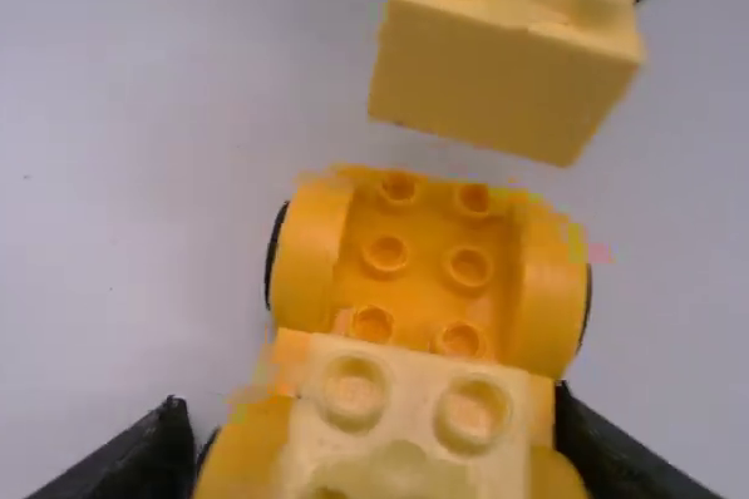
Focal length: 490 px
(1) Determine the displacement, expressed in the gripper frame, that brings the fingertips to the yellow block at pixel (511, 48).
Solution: Right: 1.9 cm / up: 6.8 cm / back: 0.2 cm
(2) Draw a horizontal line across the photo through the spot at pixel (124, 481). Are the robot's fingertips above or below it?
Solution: Above
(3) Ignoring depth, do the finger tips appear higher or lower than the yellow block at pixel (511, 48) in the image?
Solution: Lower
